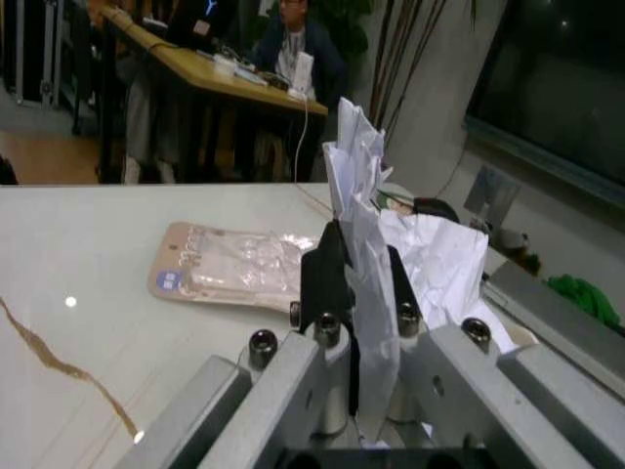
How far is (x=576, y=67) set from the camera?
1712 millimetres

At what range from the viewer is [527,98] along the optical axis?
186.7 cm

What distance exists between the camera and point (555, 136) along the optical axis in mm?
1793

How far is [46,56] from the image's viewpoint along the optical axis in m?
2.27

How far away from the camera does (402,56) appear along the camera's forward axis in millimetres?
2415

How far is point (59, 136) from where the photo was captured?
2.10m

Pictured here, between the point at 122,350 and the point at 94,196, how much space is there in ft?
0.57

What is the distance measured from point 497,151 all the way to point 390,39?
94.5 centimetres

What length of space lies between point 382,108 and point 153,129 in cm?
156.9

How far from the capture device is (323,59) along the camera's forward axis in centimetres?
205.4

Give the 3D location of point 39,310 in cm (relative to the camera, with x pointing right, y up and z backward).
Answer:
(-18.2, -3.8, -21.0)

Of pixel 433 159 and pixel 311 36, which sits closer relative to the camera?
pixel 311 36

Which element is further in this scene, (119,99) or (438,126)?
(438,126)

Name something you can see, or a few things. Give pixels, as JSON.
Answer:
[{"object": "crumpled white wrapper", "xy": [367, 216]}]

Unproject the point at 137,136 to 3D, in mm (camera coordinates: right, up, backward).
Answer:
(-1004, 430, -1830)

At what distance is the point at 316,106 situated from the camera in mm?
1612

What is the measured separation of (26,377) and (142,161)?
1.94 m
